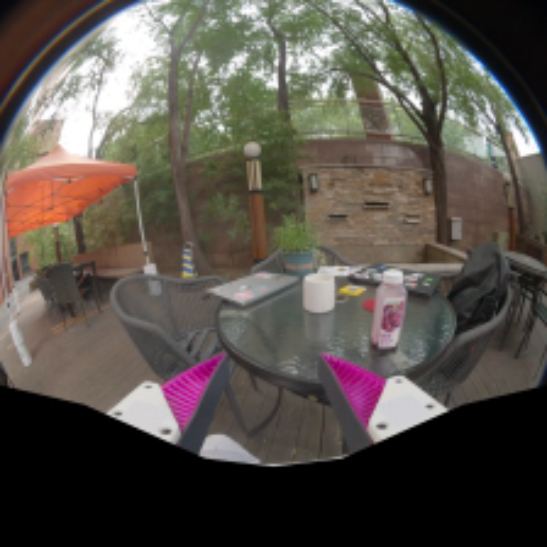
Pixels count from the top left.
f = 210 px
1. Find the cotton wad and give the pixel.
Not in the image.
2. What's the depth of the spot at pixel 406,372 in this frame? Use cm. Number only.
30.2
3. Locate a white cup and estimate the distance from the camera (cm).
318,294, 58.2 cm
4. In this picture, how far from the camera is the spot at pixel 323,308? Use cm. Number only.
59.0
